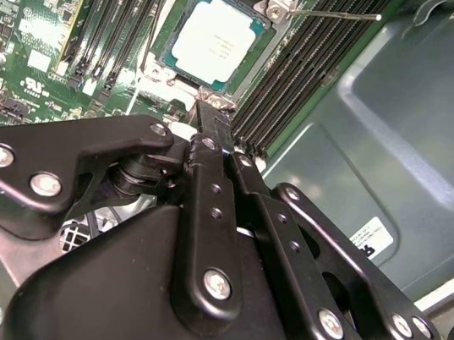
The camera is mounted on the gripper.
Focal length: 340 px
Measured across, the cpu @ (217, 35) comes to 4.3 cm.
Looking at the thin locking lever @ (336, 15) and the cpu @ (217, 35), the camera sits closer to the thin locking lever.
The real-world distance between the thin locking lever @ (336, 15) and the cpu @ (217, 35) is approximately 7.0 cm.
